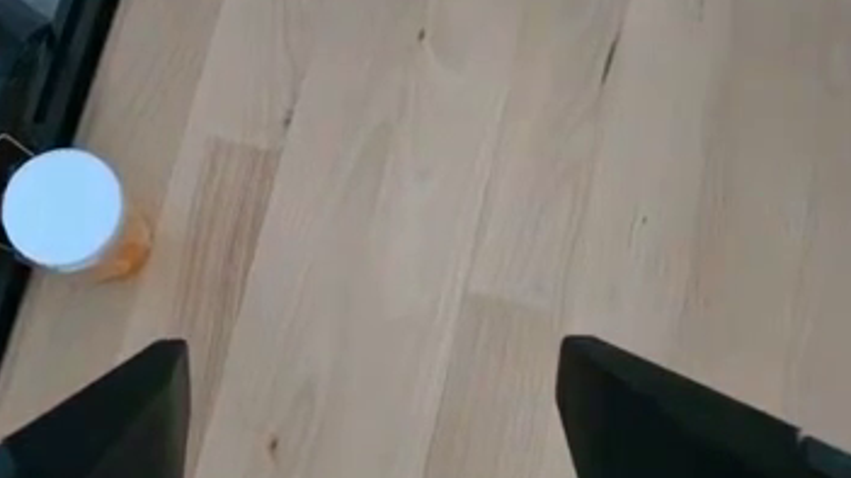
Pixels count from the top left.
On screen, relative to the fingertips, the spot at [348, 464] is lower.
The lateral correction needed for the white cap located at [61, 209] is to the left.
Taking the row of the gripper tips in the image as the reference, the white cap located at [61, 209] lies above it.
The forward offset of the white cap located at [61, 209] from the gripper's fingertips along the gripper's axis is 7 inches.
